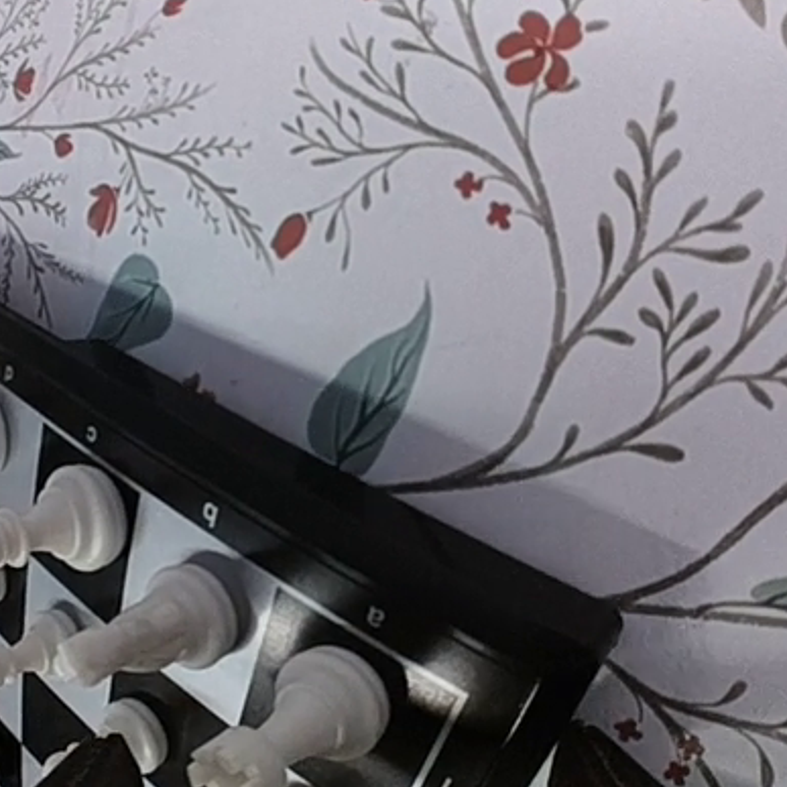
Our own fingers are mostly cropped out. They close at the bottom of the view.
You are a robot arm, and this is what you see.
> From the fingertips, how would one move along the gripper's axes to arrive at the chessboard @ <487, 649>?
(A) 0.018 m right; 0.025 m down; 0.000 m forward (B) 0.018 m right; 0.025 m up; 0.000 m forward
B
